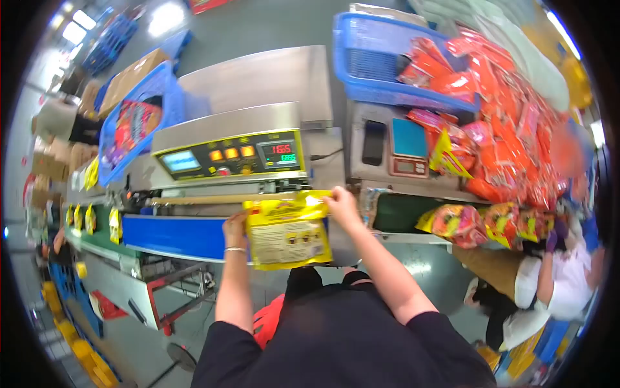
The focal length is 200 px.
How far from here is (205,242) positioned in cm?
90.8

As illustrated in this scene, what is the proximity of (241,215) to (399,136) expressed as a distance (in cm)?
61.6

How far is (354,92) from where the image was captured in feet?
1.988

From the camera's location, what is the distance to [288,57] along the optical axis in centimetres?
103.7

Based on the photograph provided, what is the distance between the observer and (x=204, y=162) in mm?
417

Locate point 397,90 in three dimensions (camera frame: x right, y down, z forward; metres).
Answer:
(0.305, -0.364, 0.563)

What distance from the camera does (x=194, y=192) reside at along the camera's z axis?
0.526 meters

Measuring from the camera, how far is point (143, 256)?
0.775 m

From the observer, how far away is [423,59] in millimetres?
547

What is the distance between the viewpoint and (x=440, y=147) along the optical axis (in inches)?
20.29

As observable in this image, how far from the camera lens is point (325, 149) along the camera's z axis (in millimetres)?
731

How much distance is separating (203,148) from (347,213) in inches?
14.35

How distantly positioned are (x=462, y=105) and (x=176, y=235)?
1451mm

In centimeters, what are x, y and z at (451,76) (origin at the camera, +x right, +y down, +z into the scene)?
(55.6, -46.3, 51.3)

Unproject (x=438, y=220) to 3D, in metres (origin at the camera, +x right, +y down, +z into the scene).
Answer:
(0.395, 0.073, 0.505)

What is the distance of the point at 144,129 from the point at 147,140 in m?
0.109

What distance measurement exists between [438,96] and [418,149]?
0.228 metres
